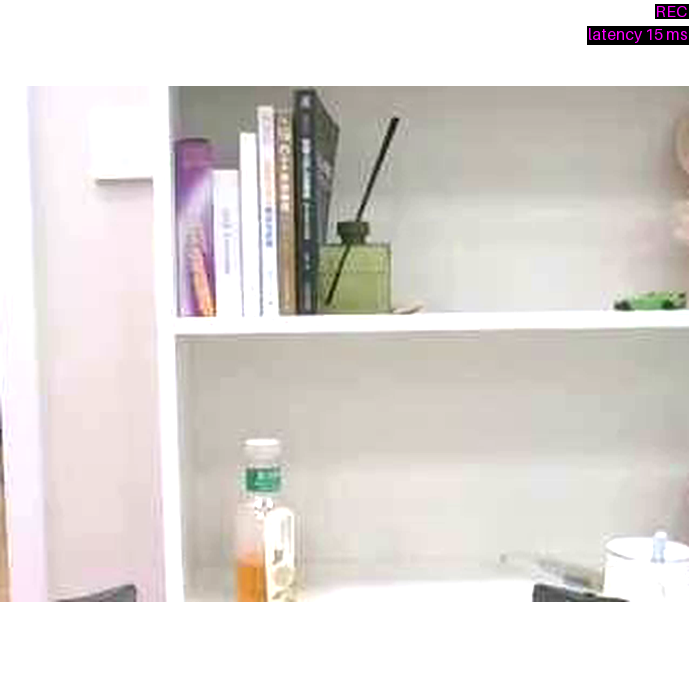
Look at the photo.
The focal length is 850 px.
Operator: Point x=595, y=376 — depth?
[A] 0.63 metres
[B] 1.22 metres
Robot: [B] 1.22 metres
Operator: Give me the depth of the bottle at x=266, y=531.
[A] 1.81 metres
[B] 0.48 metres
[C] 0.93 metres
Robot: [C] 0.93 metres
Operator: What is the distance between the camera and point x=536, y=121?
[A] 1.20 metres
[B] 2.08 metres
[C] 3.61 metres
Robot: [A] 1.20 metres
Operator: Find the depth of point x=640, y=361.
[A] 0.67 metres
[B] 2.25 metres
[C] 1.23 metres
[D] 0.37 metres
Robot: [C] 1.23 metres
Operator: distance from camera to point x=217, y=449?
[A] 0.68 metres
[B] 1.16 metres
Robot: [B] 1.16 metres
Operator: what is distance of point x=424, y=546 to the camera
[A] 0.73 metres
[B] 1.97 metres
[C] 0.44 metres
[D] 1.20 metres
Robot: [D] 1.20 metres
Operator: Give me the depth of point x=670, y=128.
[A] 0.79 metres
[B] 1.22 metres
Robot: [B] 1.22 metres
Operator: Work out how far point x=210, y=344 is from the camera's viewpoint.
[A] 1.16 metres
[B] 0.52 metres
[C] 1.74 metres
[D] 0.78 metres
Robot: [A] 1.16 metres
